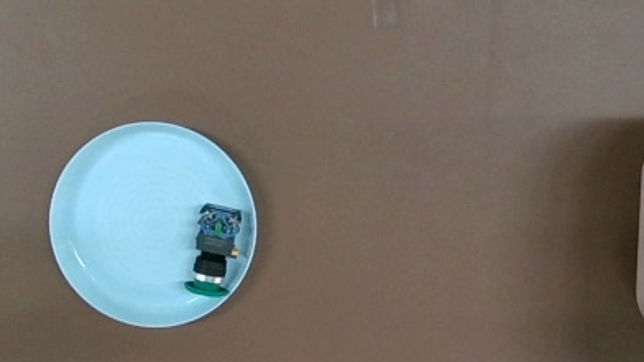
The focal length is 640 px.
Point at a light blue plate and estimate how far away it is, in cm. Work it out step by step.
Pixel: (132, 191)
Edges: (152, 122), (152, 326)
Apparent size = 326 − 122 = 204 px
True size ≈ 18.3 cm
Depth = focal length × true size ÷ apparent size = 640 × 18.3 ÷ 204 = 57.4 cm
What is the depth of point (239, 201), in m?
0.571
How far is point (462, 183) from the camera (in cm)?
57.4
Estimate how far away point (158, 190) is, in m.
0.574
